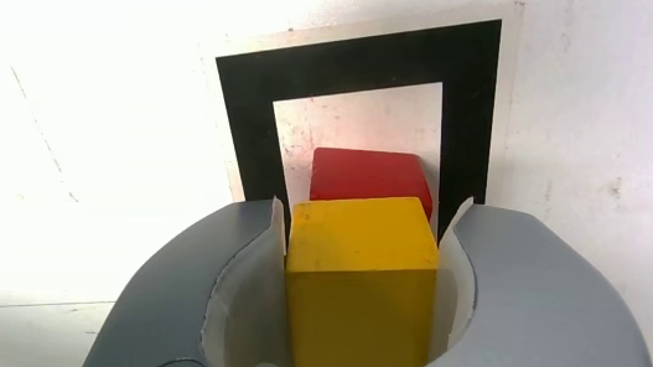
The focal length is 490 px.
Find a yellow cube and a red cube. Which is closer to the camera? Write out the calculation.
Yellow cube: pixel (362, 260), depth: about 11.7 cm
Red cube: pixel (342, 174), depth: about 17.5 cm
Comparison: 11.7 < 17.5
Answer: yellow cube
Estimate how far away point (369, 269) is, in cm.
11.4
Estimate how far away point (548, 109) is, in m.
0.17
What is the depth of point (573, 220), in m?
0.20
